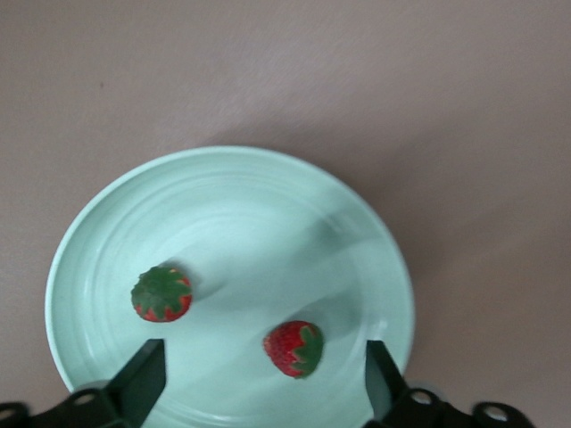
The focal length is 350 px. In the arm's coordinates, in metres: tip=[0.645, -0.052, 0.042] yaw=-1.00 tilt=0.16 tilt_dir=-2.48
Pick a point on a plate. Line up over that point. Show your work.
Plate: at (277, 244)
Where the gripper would land: (269, 306)
Offset right in the picture ≈ 0.005 m
Offset up in the picture ≈ 0.038 m
Picture right, in the arm's axes = (cos(yaw), sin(yaw)) = (cos(-1.00), sin(-1.00)) = (0.540, -0.841)
Picture up, in the arm's axes = (-sin(yaw), cos(yaw)) = (0.841, 0.540)
Move = offset right * picture right + offset up * picture up = 0.005 * (0.540, -0.841) + 0.038 * (0.841, 0.540) = (0.035, 0.016) m
Target = tip + move = (0.645, -0.052) + (0.035, 0.016) = (0.680, -0.036) m
Length of the move = sqrt(0.035^2 + 0.016^2) = 0.038 m
Lined up before moving (within 0.02 m)? 0.038 >= 0.02, so no
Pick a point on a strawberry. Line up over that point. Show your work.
Strawberry: at (294, 343)
Where the gripper would land: (269, 306)
Offset right in the picture ≈ 0.015 m
Offset up in the picture ≈ -0.014 m
Picture right, in the arm's axes = (cos(yaw), sin(yaw)) = (cos(-1.00), sin(-1.00)) = (0.540, -0.841)
Picture up, in the arm's axes = (-sin(yaw), cos(yaw)) = (0.841, 0.540)
Move = offset right * picture right + offset up * picture up = 0.015 * (0.540, -0.841) + (-0.014) * (0.841, 0.540) = (-0.004, -0.020) m
Target = tip + move = (0.645, -0.052) + (-0.004, -0.020) = (0.641, -0.072) m
Length of the move = sqrt((-0.004)^2 + (-0.020)^2) = 0.02040 m
Lined up before moving (within 0.02 m)? 0.02040 >= 0.02, so no
